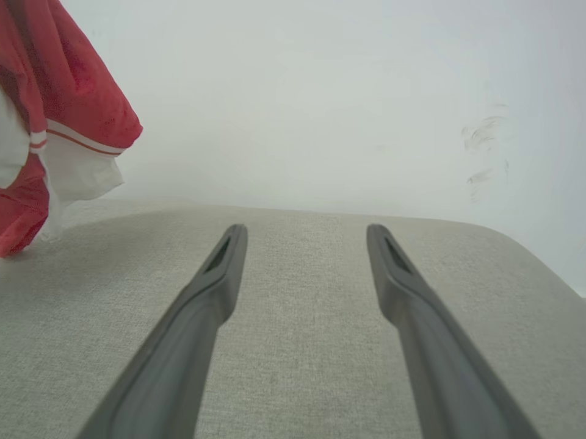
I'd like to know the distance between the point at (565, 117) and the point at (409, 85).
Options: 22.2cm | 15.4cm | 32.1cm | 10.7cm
32.1cm

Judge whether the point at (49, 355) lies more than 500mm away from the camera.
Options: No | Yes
No

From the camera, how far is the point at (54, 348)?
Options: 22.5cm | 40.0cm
22.5cm

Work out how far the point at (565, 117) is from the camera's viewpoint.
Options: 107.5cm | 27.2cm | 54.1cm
54.1cm

